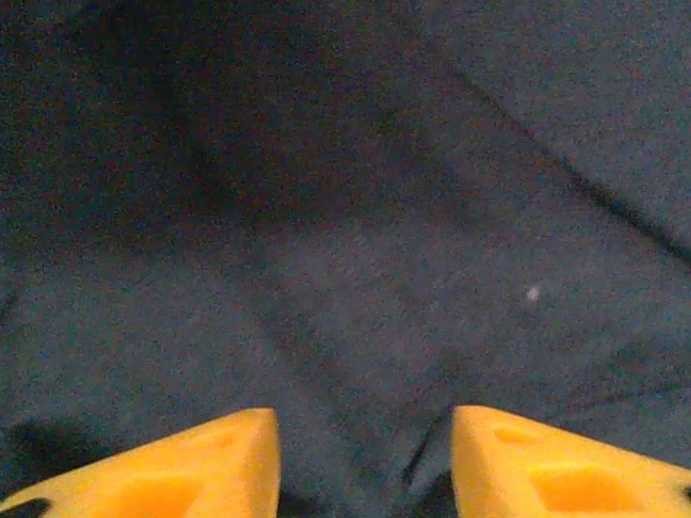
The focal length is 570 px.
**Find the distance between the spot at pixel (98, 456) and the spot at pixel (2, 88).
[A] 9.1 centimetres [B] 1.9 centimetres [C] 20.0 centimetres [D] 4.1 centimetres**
[A]

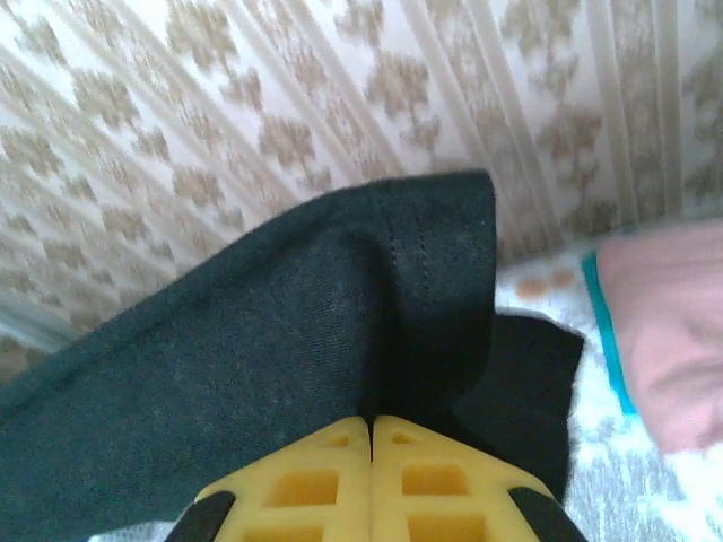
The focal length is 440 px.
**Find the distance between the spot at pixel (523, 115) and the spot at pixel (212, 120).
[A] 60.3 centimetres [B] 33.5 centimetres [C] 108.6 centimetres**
[B]

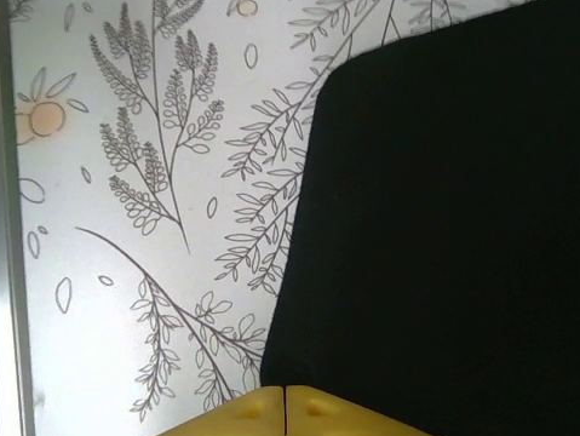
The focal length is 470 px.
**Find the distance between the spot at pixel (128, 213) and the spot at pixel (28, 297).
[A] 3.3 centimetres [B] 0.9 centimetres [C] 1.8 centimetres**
[A]

